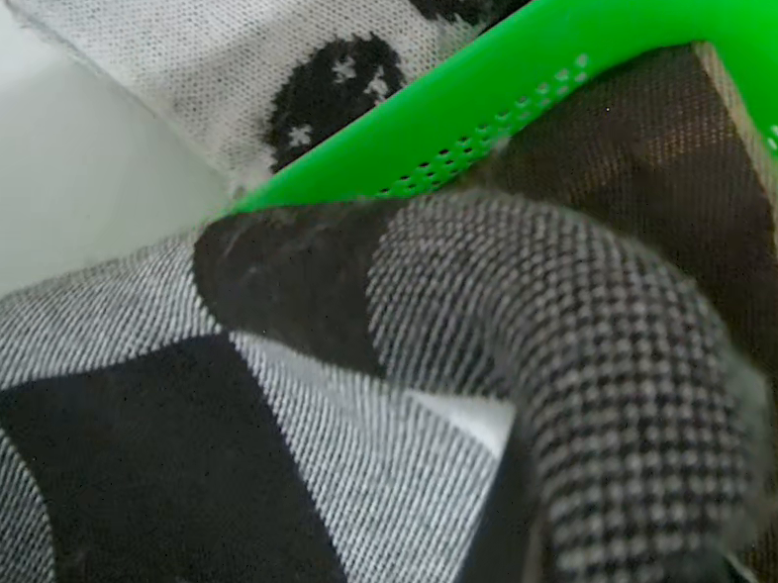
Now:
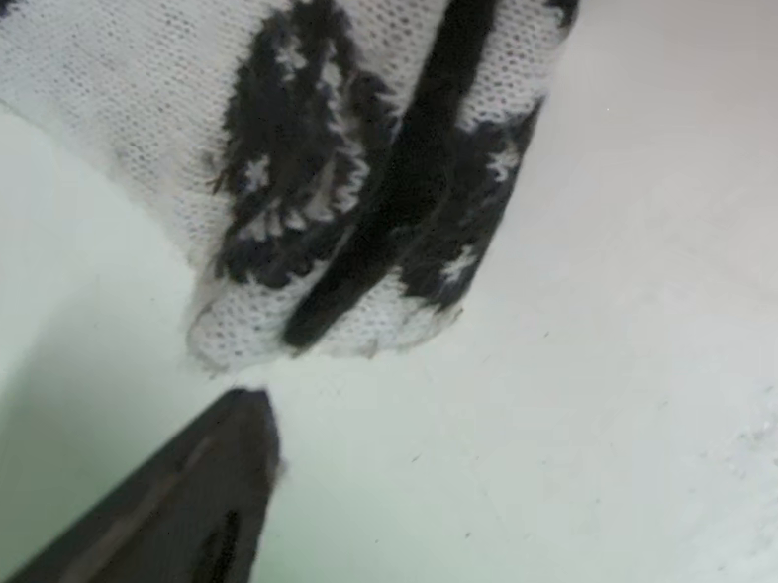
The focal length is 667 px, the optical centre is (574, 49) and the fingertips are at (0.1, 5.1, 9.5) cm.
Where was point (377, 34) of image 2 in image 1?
[417, 70]
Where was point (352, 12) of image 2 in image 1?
[402, 54]
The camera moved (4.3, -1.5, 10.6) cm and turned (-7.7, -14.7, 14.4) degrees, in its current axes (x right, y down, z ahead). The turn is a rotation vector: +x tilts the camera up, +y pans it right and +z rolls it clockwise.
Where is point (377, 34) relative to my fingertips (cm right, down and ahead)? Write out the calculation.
Same point in image 1: (417, 70)
Lens distortion: small
Corrected for the turn = (417, 70) rotated by (7.7, 14.7, -14.4) degrees = (588, -2)
Shift in x = 588 − 377 = 211 px
Pixels from centre = 588 − 574 = 14 px
Depth = (focal length × move right − pixels from centre × move ahead) / shift = (667 × 4.3 − 14 × 10.6) / 211 = (2868.1 − 148.4) / 211 = 2719.7 / 211 = 12.9 cm
Right of the camera = (x − centre x) × depth / focal length = (377 − 574) × 12.9 / 667 = -3.8 cm
Down from the camera = (y − centre y) × depth / focal length = (34 − 49) × 12.9 / 667 = -0.3 cm
Offset = (right, down, depth) − fingertips = (-3.8, -0.3, 12.9) − (0.1, 5.1, 9.5) = (-3.9, -5.4, 3.4) cm
If I closed now, would that point be between the fingertips? no
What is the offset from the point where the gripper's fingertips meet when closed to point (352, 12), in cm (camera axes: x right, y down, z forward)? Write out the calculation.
Same point in image 1: (402, 54)
Lens distortion: small
Corrected for the turn = (402, 54) rotated by (7.7, 14.7, -14.4) degrees = (570, -14)
Shift in x = 570 − 352 = 218 px
Pixels from centre = 570 − 574 = -4 px
Depth = (focal length × move right − pixels from centre × move ahead) / shift = (667 × 4.3 − (-4) × 10.6) / 218 = (2868.1 − (-42.4)) / 218 = 2910.5 / 218 = 13.4 cm
Right of the camera = (x − centre x) × depth / focal length = (352 − 574) × 13.4 / 667 = -4.5 cm
Down from the camera = (y − centre y) × depth / focal length = (12 − 49) × 13.4 / 667 = -0.7 cm
Offset = (right, down, depth) − fingertips = (-4.5, -0.7, 13.4) − (0.1, 5.1, 9.5) = (-4.6, -5.8, 3.9) cm
If I closed now, would that point be between the fingertips? no
